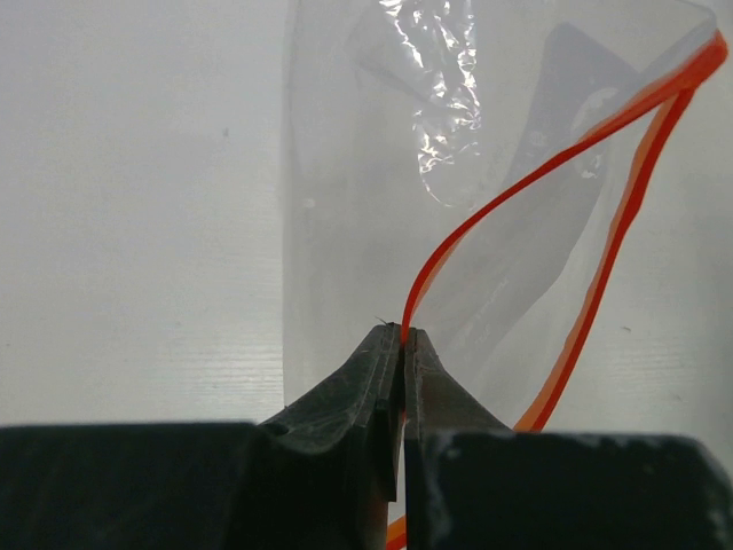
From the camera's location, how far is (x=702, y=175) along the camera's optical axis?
1.305 feet

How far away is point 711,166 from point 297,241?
1.174 ft

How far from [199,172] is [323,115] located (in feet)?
0.34

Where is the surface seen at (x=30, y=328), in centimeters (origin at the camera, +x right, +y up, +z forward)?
(-21.6, -3.5, 34.4)

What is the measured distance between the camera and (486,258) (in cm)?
36.1

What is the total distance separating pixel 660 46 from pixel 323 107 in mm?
322

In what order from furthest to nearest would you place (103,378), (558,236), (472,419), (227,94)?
(227,94) > (558,236) > (103,378) > (472,419)

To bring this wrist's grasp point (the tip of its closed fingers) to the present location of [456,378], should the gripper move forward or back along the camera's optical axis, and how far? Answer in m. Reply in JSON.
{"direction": "forward", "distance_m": 0.191}

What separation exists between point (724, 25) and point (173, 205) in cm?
53.2

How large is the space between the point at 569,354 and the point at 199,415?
0.26 metres

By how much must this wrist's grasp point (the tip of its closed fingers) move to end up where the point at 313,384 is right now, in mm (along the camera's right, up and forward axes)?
(-46, -54, 186)

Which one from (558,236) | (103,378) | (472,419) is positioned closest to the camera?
(472,419)

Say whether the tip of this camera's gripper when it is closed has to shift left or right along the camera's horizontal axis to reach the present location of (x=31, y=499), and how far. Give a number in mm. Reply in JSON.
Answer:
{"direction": "left", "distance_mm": 33}

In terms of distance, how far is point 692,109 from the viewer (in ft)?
1.37

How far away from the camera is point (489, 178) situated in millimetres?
375

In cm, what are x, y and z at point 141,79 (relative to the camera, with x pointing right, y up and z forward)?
(-17.3, 15.1, 40.5)

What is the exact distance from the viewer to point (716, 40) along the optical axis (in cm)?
44.0

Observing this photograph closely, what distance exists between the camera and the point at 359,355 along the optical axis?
11.8cm

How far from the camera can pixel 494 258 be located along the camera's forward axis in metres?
0.36

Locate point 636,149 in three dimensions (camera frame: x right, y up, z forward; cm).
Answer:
(23.0, 10.7, 40.1)

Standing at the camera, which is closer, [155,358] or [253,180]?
[155,358]

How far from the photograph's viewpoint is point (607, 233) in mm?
377

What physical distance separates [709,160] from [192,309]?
43.7 cm

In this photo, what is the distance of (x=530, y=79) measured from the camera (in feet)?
1.35

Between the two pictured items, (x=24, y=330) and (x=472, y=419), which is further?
(x=24, y=330)

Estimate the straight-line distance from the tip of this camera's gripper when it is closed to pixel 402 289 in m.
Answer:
0.20

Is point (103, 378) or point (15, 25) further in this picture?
point (15, 25)
